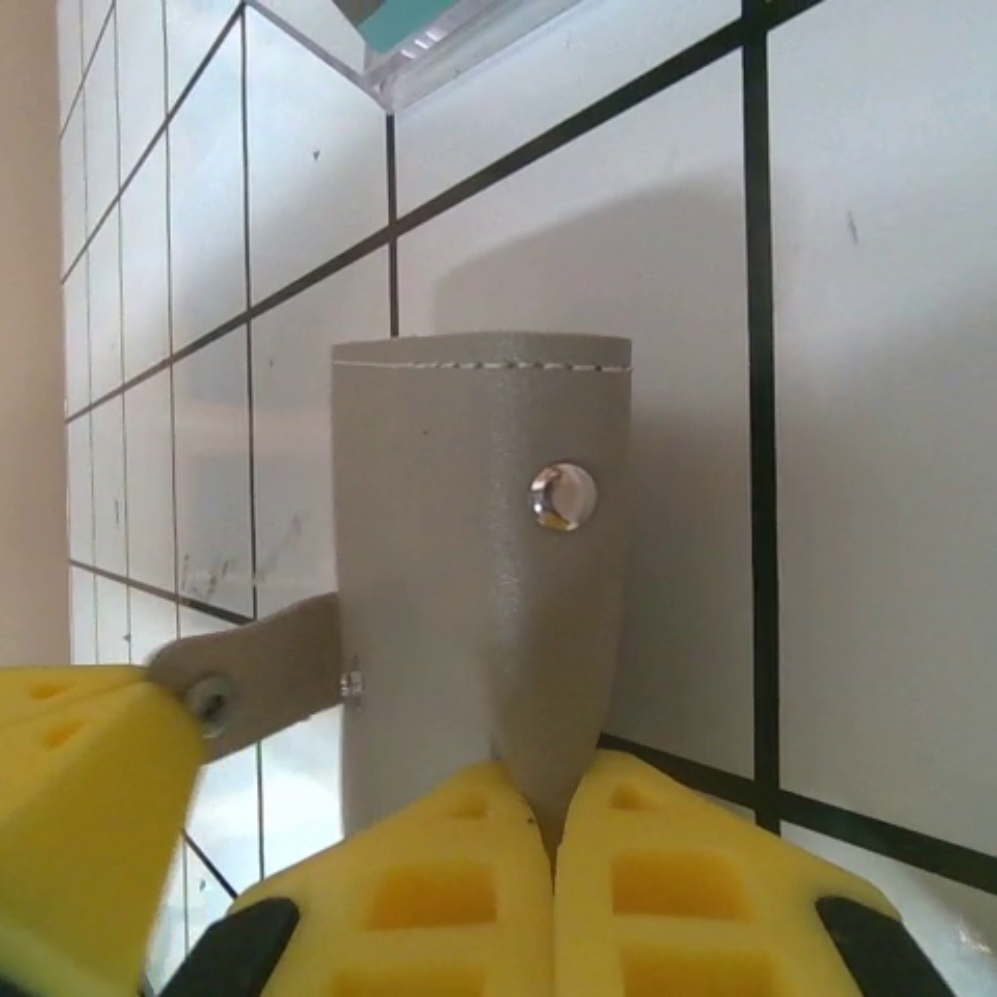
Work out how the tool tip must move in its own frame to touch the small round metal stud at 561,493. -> Move 0.1 cm right, 3.6 cm up and 0.7 cm forward.
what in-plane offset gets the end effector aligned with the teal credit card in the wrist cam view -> It needs 3.3 cm left and 8.5 cm up.
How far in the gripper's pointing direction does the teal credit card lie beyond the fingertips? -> It's 11.7 cm.
